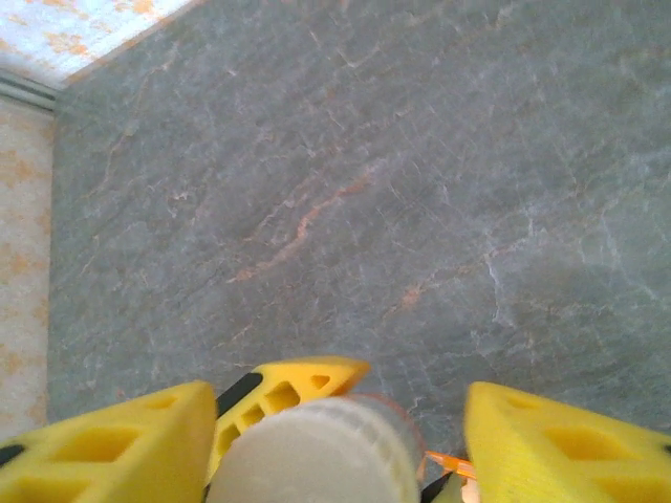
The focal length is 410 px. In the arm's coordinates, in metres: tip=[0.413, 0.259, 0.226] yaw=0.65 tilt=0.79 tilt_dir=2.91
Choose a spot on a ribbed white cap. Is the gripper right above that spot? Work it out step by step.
Ribbed white cap: pixel (315, 462)
Spot straight below the gripper: (341, 402)
Error right in the image ≈ 0.003 m
Error up in the image ≈ -0.008 m
Image right, in the arm's axes = (cos(yaw), sin(yaw)) = (cos(0.65), sin(0.65)) = (0.796, 0.605)
Image up, in the arm's axes = (-sin(yaw), cos(yaw)) = (-0.605, 0.796)
Move = error right * image right + error up * image up = 0.003 * (0.796, 0.605) + (-0.008) * (-0.605, 0.796) = (0.007, -0.005) m
Goal = tip + move = (0.413, 0.259) + (0.007, -0.005) = (0.420, 0.254) m
Length of the move = sqrt(0.007^2 + (-0.005)^2) = 0.009 m
Lined up (within 0.02 m)? 0.009 < 0.02, so yes
